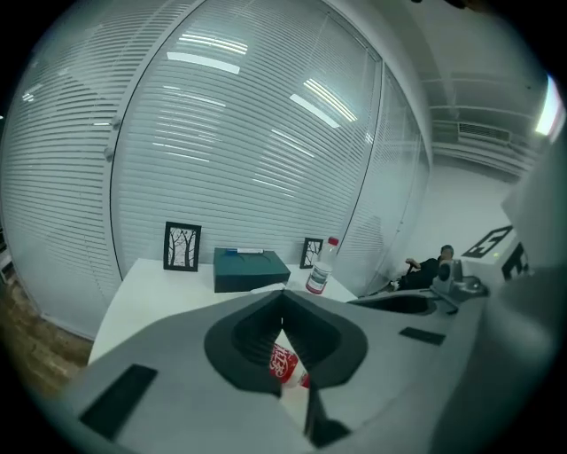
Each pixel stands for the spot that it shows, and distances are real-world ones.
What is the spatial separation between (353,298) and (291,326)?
0.535m

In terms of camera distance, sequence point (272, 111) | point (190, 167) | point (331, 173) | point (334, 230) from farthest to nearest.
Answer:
point (334, 230)
point (331, 173)
point (272, 111)
point (190, 167)

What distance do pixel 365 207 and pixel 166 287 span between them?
1.050 meters

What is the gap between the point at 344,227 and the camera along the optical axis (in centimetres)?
76.7

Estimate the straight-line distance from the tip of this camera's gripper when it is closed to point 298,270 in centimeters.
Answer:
50.8

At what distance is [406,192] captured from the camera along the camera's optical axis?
44.56 inches

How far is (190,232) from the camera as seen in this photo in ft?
1.208

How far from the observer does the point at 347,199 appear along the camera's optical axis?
2.325 feet

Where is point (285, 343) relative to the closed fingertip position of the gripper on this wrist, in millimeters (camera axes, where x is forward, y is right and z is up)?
(144, -4, -217)

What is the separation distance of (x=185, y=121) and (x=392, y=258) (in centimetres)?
233.6

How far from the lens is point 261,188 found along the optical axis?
471 mm

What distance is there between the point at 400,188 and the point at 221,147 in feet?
4.896

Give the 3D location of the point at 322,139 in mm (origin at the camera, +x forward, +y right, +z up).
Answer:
(510, 171, 386)

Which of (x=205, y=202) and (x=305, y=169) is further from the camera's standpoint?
(x=305, y=169)

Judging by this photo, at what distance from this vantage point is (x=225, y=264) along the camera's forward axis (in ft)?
1.219

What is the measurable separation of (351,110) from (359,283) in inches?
56.48

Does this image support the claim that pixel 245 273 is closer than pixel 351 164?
Yes

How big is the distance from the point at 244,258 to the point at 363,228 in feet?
2.733

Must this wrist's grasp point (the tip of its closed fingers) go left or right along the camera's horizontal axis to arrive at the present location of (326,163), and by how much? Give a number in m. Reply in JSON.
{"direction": "right", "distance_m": 0.187}

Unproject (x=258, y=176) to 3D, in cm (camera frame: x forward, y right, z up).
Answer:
(44.9, -9.1, 18.4)

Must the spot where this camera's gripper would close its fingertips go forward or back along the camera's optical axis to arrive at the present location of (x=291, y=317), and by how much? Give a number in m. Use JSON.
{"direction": "back", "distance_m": 0.021}

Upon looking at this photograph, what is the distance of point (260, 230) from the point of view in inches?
20.62

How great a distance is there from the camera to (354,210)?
2.393 ft

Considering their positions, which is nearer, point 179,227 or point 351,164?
point 179,227

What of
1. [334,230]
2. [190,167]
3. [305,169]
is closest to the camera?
[190,167]

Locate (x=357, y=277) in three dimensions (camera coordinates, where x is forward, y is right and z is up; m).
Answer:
(1.132, 0.699, -0.477)

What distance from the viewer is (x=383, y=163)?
2.500ft
